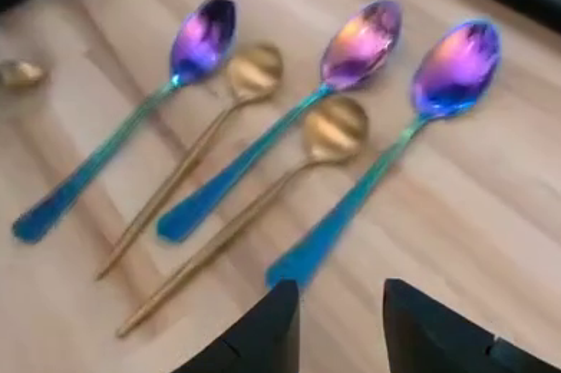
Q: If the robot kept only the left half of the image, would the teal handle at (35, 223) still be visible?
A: yes
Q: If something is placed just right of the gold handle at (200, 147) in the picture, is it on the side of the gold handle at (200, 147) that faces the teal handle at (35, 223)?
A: no
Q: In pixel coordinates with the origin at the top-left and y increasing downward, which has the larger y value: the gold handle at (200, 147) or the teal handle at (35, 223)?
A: the teal handle
